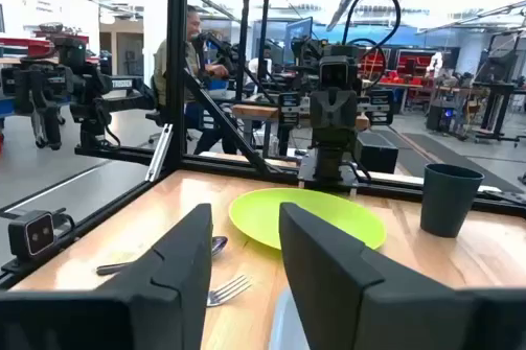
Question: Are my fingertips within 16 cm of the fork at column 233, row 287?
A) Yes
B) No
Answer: B

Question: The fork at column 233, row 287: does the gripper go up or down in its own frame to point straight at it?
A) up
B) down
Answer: B

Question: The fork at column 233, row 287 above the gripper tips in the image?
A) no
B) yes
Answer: A

